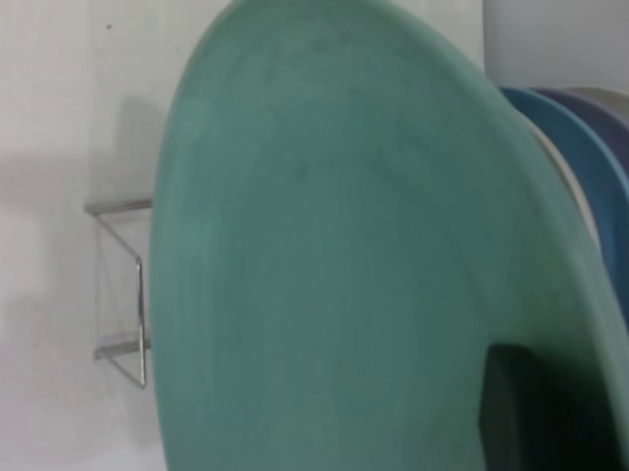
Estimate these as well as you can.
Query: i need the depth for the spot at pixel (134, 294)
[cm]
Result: 37.0
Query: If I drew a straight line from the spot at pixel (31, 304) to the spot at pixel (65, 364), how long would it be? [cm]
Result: 4.1
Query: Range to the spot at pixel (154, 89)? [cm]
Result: 36.4
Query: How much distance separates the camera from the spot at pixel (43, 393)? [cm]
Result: 35.1
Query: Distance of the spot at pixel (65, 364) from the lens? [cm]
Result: 35.5
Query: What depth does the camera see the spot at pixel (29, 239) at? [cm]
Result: 33.9
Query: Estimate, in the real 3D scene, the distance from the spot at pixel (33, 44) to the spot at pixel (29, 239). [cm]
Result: 10.8
